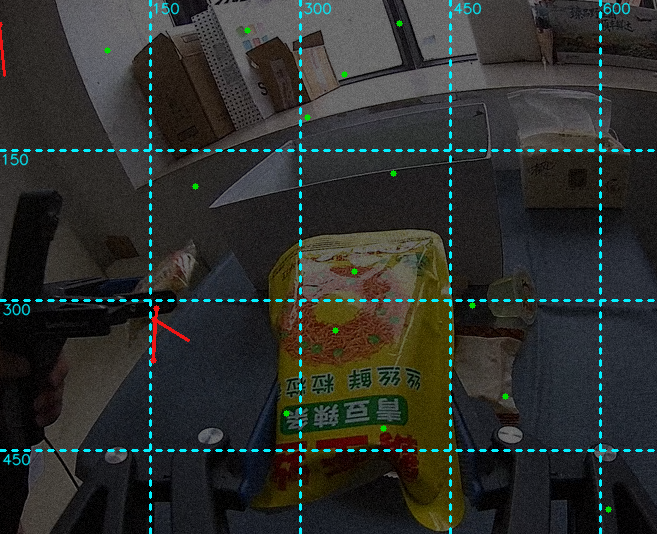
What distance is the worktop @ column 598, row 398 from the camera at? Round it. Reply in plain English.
The depth at the worktop @ column 598, row 398 is 16 centimetres.
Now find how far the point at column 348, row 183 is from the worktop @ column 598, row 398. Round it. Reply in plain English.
A straight line from the worktop @ column 598, row 398 to the point at column 348, row 183 would be 25 centimetres long.
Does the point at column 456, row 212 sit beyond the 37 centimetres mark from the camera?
No
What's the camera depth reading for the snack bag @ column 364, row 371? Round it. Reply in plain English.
The camera sees the snack bag @ column 364, row 371 at a depth of 9 centimetres.
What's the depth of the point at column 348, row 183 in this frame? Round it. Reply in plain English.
The point at column 348, row 183 has a depth from the camera of 27 centimetres.
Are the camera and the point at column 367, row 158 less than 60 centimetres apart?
Yes
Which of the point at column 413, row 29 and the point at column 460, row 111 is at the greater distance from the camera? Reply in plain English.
Of the two, the point at column 413, row 29 and the point at column 460, row 111, the farther is the point at column 413, row 29.
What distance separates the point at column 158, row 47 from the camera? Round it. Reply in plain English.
The camera is separated from the point at column 158, row 47 by 73 centimetres.
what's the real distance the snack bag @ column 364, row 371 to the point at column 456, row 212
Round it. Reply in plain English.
The real-world distance between the snack bag @ column 364, row 371 and the point at column 456, row 212 is approximately 19 centimetres.
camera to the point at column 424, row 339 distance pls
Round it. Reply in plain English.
The range from the camera to the point at column 424, row 339 is 10 centimetres.
